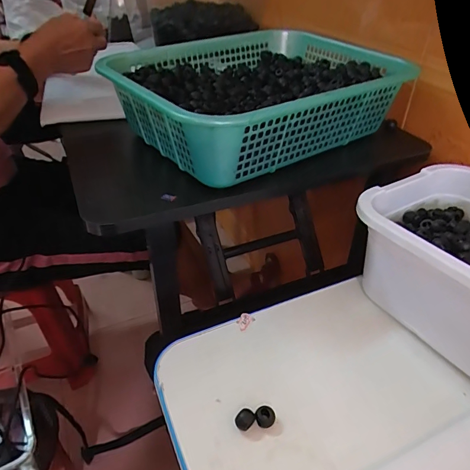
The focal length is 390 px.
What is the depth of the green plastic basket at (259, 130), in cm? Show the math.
Edges: (126, 118), (419, 73)
True size ≈ 43.5 cm
Size in pixels = √((419 - 126)² + (118 - 73)²) = 296 px
Distance = focal length × true size / size in pixels = 390 × 43.5 / 296 = 57.3 cm
